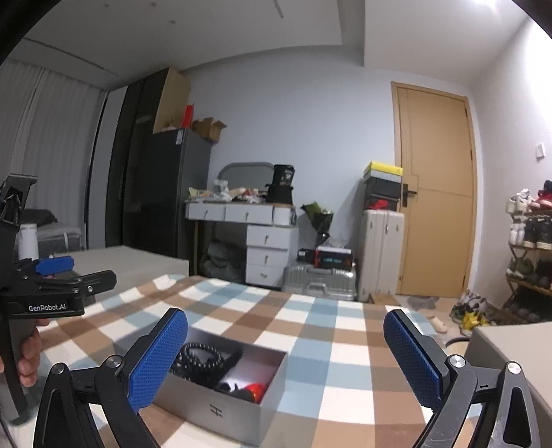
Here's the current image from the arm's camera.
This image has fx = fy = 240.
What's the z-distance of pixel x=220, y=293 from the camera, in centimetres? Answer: 59.3 cm
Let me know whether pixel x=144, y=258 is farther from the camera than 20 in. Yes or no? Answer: yes
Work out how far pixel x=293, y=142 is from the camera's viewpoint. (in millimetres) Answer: 2193 mm
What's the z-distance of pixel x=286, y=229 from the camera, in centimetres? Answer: 175.6 cm
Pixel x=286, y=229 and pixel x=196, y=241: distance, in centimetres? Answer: 91.4 cm
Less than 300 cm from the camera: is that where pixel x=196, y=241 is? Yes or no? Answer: yes
